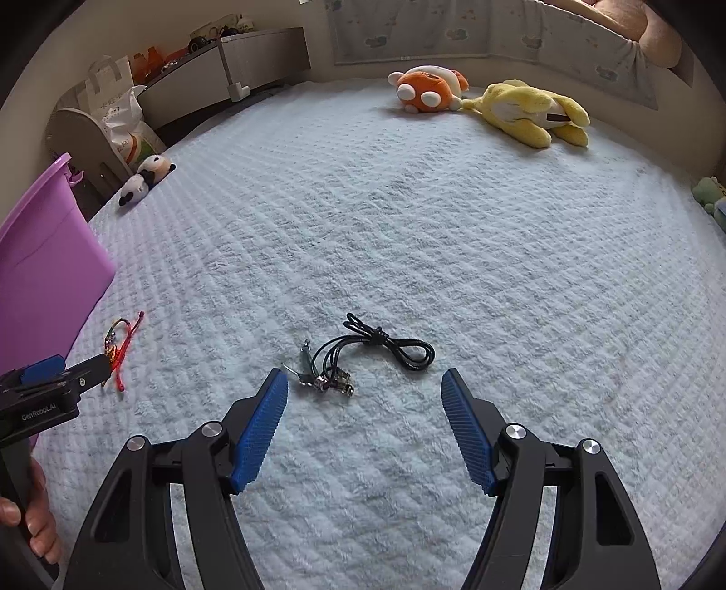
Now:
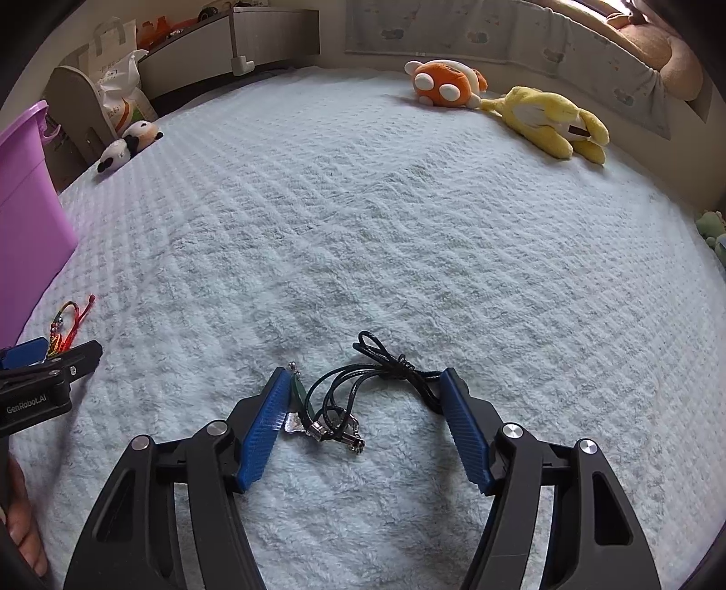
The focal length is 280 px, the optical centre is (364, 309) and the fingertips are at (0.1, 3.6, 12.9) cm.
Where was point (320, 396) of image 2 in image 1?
[322, 359]
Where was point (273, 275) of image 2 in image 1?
[287, 283]
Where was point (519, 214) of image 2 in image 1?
[487, 211]
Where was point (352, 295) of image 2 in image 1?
[345, 290]
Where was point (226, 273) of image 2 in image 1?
[253, 285]
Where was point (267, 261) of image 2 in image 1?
[282, 273]
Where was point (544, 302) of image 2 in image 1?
[500, 284]
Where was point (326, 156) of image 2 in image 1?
[322, 182]
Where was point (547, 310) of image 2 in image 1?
[503, 289]
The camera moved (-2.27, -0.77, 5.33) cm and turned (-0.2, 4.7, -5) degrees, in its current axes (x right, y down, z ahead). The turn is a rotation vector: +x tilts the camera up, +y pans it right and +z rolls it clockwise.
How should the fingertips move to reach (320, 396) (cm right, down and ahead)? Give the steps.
Match in image 1: (322, 359)
Lens distortion: small
Without the rotation = (322, 359) rotated by (0.2, -4.7, 5) degrees = (294, 354)
Disparity in y = 354 - 396 = -42 px
Pixels from centre = 354 - 309 = 45 px
Depth = (focal length × move down - pixels from centre × move ahead) / disparity = (280 × (-0.77) - 45 × 5.33) / (-42) = (-215.6 - 239.85) / (-42) = -455.45 / (-42) = 10.8 cm
Right of the camera = (x - centre x) × depth / focal length = (320 - 364) × 10.8 / 280 = -1.7 cm
Down from the camera = (y - centre y) × depth / focal length = (396 - 309) × 10.8 / 280 = 3.4 cm
Offset = (right, down, depth) - fingertips = (-1.7, 3.4, 10.8) - (0.1, 3.6, 12.9) = (-1.8, -0.2, -2.1) cm
Between the fingers? yes
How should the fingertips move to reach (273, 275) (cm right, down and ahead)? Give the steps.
Match in image 1: (287, 283)
Lens distortion: small
Without the rotation = (287, 283) rotated by (0.2, -4.7, 5) degrees = (264, 274)
Disparity in x = 264 - 273 = -9 px, too small to triangulate
Depth by eye ≈ 14.8 cm
Right of the camera ≈ -5.0 cm
Down from the camera ≈ -1.9 cm
Offset = (right, down, depth) - fingertips = (-5.0, -1.9, 14.8) - (0.1, 3.6, 12.9) = (-5.1, -5.5, 1.9) cm
Between the fingers? no
